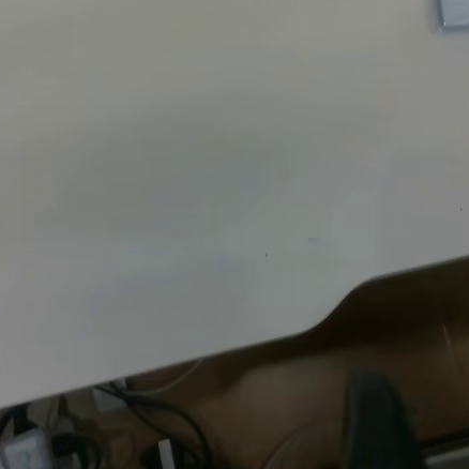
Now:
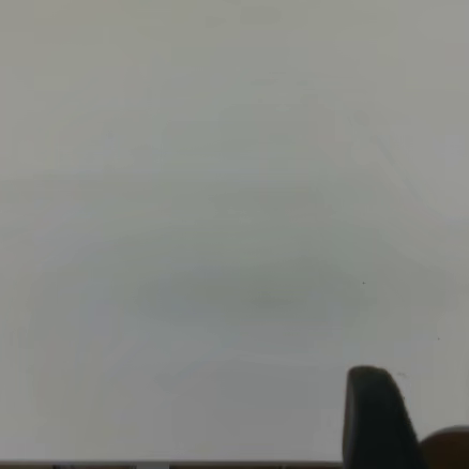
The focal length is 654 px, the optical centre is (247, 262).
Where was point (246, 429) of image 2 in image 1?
[168, 333]
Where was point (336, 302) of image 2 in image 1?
[233, 178]
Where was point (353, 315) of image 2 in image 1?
[253, 188]
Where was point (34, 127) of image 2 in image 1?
out of view
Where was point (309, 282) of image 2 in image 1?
[200, 162]
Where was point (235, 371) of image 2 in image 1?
[142, 276]
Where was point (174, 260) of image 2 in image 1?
[45, 170]
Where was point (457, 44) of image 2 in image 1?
out of view
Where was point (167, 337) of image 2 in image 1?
[61, 258]
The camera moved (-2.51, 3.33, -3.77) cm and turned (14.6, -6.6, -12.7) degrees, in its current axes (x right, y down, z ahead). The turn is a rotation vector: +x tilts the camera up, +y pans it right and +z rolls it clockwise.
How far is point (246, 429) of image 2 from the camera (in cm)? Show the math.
Match in image 1: (168, 333)
Lens distortion: small
Without the rotation = (168, 333) rotated by (-14.6, 6.6, 12.7) degrees = (208, 495)
Disparity in y = 495 - 429 = 66 px
Pixels from centre = 495 - 262 = 233 px
Depth = (focal length * move down - pixels from centre * move ahead) / disparity = (654 * 3.33 - 233 * (-3.77)) / 66 = (2177.82 - (-878.41)) / 66 = 3056.23 / 66 = 46.3 cm
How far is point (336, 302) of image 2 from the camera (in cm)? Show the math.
Match in image 1: (233, 178)
Lens distortion: small
Without the rotation = (233, 178) rotated by (-14.6, 6.6, 12.7) degrees = (309, 352)
Disparity in y = 352 - 302 = 50 px
Pixels from centre = 352 - 262 = 90 px
Depth = (focal length * move down - pixels from centre * move ahead) / disparity = (654 * 3.33 - 90 * (-3.77)) / 50 = (2177.82 - (-339.3)) / 50 = 2517.12 / 50 = 50.3 cm
